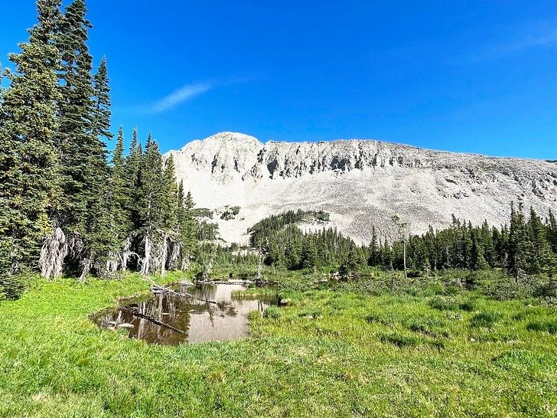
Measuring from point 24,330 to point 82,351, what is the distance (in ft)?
11.7

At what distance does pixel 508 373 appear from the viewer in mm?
9695

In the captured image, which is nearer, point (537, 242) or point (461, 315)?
point (461, 315)

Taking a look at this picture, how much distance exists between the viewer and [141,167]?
1984 inches

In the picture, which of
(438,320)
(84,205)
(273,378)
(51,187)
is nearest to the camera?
(273,378)

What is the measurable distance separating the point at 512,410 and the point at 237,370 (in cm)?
804

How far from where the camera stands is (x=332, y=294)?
33816 millimetres

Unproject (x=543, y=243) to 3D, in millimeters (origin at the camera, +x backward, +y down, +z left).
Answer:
(-64059, 7539, -57396)

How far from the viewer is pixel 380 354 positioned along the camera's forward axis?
510 inches

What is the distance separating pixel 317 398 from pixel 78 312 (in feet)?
59.1

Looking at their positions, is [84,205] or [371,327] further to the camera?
[84,205]

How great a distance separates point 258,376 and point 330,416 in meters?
3.27

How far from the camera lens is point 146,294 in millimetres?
34318

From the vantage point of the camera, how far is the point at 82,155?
29159 mm

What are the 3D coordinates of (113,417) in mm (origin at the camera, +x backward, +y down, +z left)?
(-7325, 4883, 3854)

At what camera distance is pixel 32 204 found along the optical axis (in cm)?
1913

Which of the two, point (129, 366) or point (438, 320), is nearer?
point (129, 366)

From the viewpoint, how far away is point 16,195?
62.3 feet

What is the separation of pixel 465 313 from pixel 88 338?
2140 cm

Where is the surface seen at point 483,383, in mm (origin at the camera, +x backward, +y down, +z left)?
(-9049, 5254, -6184)

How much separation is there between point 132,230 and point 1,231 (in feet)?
101

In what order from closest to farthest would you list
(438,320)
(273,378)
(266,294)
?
(273,378)
(438,320)
(266,294)

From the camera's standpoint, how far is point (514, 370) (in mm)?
9942
